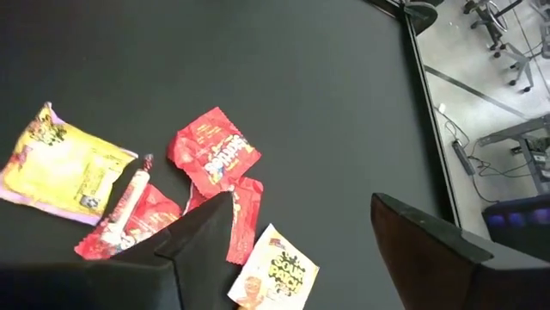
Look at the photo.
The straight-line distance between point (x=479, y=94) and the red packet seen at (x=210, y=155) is 338 cm.
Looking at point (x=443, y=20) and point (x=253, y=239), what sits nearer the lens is point (x=253, y=239).
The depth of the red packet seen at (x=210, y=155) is 27 cm.
